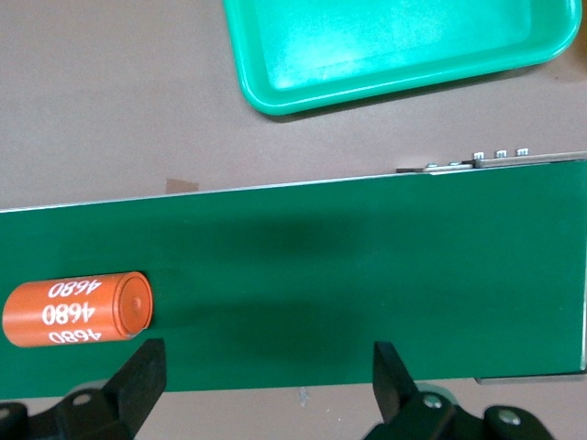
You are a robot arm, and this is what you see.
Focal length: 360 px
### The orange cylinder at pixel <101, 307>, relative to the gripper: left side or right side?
left

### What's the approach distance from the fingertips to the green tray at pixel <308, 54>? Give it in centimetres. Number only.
14.8

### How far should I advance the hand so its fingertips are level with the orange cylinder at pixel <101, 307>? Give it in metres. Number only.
0.056

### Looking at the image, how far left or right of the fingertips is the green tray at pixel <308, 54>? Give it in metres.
0.023 to the right

